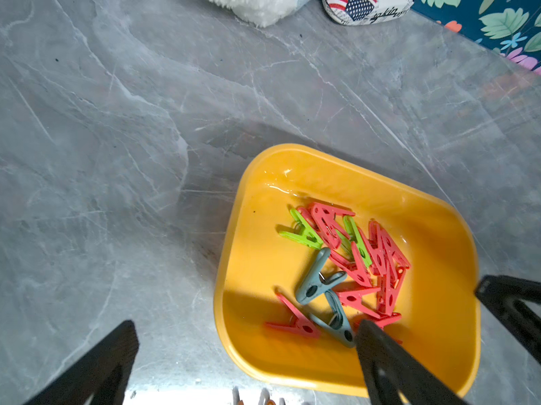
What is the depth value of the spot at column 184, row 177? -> 0.216 meters
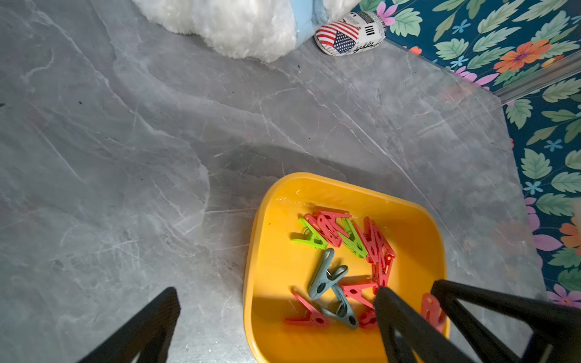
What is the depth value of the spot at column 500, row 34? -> 0.437 meters
